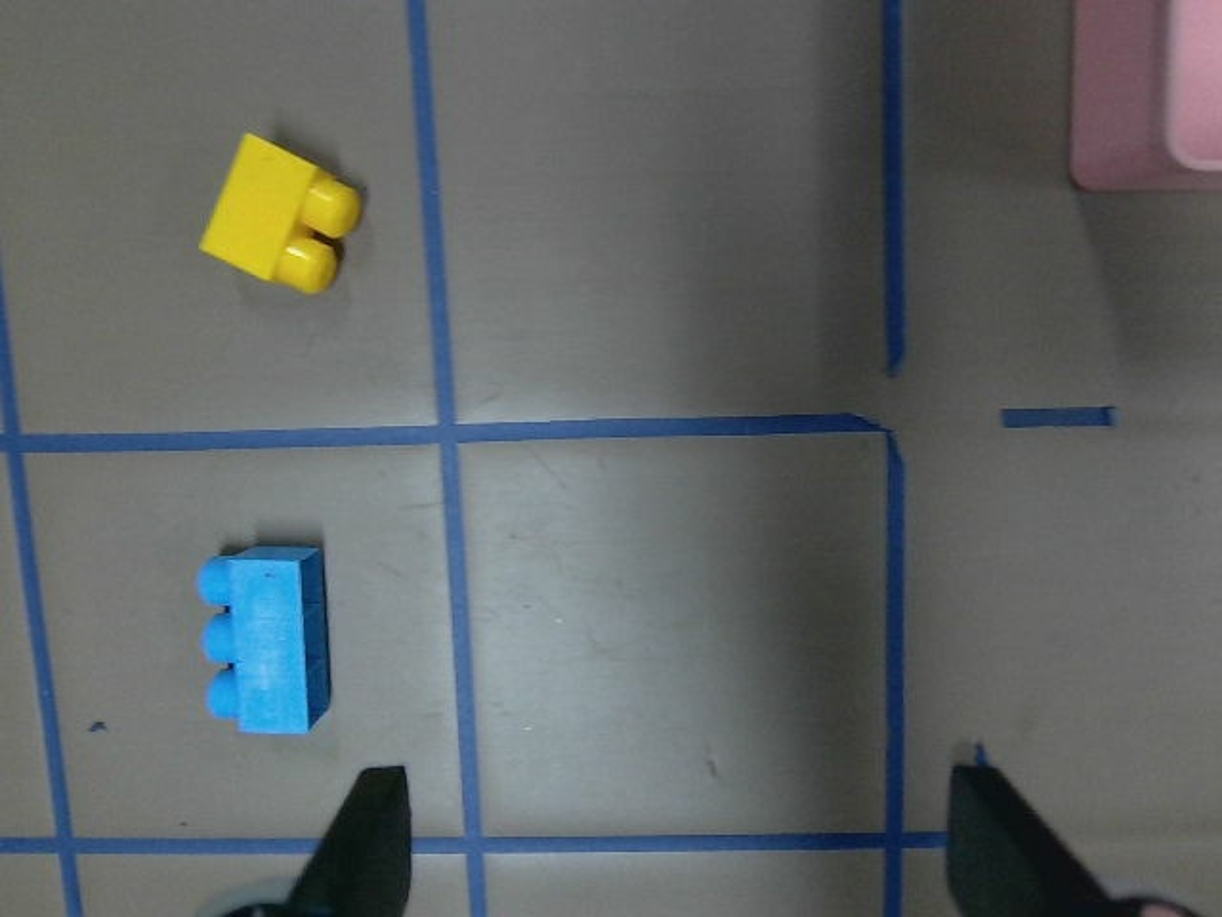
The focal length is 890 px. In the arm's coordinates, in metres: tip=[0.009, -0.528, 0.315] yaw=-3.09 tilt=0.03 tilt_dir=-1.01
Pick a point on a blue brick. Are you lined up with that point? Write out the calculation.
Blue brick: pixel (270, 639)
Spot straight below the gripper: (653, 517)
Error right in the image ~ -0.202 m
Error up in the image ~ -0.057 m
Image right, in the arm's axes = (cos(yaw), sin(yaw)) = (cos(-3.09), sin(-3.09)) = (-0.999, -0.052)
Image up, in the arm's axes = (-sin(yaw), cos(yaw)) = (0.052, -0.999)
Move = error right * image right + error up * image up = -0.202 * (-0.999, -0.052) + (-0.057) * (0.052, -0.999) = (0.199, 0.067) m
Goal = tip + move = (0.009, -0.528) + (0.199, 0.067) = (0.208, -0.461) m
Length of the move = sqrt(0.199**2 + 0.067**2) = 0.210 m
Lined up (within 0.02 m)? 0.210 >= 0.02, so no
